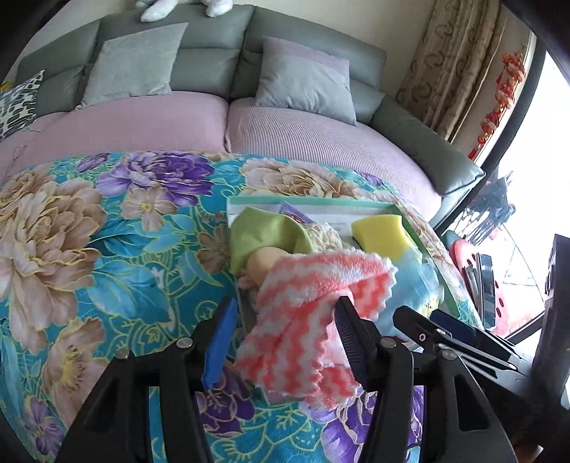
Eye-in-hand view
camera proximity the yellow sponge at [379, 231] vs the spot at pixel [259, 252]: The spot at pixel [259, 252].
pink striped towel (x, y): [313, 313]
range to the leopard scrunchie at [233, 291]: No leopard scrunchie in this image.
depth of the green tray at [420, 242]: 0.307 metres.
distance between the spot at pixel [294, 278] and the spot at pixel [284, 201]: 0.162 metres.
